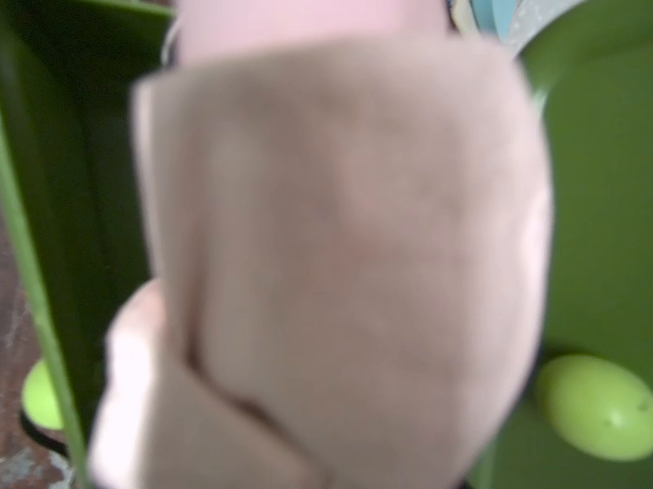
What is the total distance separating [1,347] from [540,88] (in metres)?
0.26

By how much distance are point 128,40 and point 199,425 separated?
96mm

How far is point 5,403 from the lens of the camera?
0.13 m

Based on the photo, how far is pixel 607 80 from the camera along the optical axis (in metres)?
0.08

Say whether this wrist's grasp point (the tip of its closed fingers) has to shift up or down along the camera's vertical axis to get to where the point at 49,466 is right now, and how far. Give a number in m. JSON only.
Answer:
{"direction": "down", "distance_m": 0.077}

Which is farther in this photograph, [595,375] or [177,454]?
[595,375]

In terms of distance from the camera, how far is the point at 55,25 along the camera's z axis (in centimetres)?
6.3

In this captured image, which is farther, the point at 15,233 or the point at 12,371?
the point at 12,371

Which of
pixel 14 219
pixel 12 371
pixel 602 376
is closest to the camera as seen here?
pixel 14 219

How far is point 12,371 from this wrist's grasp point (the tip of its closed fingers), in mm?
167

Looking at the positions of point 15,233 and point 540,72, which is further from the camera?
point 540,72

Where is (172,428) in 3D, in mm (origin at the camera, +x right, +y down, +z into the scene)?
(-29, 32, 48)

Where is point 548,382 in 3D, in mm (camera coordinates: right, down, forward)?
(62, 37, 87)

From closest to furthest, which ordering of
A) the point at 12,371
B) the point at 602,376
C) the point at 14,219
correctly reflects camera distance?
the point at 14,219 < the point at 602,376 < the point at 12,371

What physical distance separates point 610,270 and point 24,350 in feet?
0.85

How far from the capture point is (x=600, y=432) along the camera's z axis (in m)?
0.08

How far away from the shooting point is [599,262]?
0.09m

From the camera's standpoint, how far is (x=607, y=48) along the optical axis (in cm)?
8.1

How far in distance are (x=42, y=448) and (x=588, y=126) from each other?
0.29m

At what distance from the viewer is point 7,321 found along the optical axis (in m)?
0.13

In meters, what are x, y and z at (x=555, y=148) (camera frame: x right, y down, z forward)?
(0.068, -0.027, 0.093)

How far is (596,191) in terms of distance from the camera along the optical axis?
0.298ft

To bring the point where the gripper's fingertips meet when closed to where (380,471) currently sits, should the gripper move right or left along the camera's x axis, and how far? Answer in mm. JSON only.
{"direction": "right", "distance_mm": 22}

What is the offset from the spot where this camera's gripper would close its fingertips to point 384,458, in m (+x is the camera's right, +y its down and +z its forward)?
(0.023, -0.013, -0.040)

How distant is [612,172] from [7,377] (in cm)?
27.3

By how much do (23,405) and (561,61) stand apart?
278mm

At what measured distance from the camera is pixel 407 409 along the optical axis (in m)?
0.06
